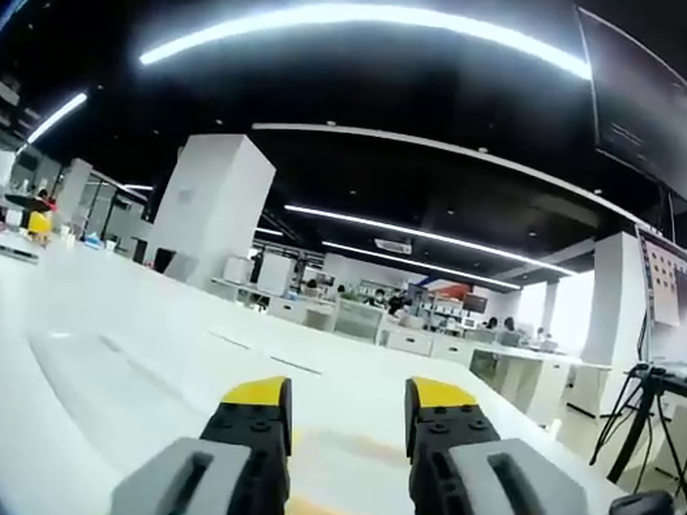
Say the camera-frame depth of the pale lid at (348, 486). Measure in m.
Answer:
approximately 0.179 m
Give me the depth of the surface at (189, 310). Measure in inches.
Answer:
approximately 28.8 in
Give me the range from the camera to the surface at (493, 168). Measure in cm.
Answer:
approximately 295.3 cm
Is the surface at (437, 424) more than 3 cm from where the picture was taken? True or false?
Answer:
true
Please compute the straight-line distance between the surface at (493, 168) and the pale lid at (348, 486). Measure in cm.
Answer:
approximately 358.3 cm
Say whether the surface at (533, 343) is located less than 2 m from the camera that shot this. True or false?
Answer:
false
